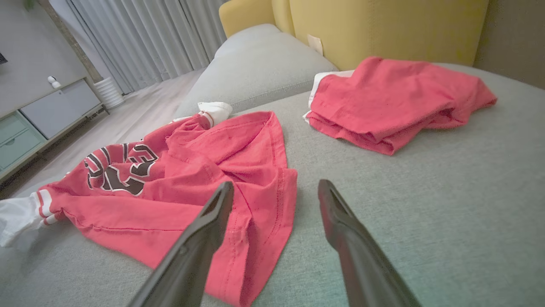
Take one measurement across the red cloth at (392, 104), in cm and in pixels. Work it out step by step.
Real size ≈ 16.9 cm
Edges: (319, 84), (464, 124)
Size in pixels = √((464 − 319)² + (124 − 84)²) = 150 px
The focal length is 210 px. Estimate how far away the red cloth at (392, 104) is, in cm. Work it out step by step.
Distance from the camera = focal length × real size ÷ size in pixels = 210 × 16.9 ÷ 150 = 23.7 cm
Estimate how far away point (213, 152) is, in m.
0.262
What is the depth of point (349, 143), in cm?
23.9
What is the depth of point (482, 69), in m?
0.521
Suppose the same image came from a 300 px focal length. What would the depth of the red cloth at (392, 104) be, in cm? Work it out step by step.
Distance from the camera = focal length × real size ÷ size in pixels = 300 × 16.9 ÷ 150 = 33.8 cm
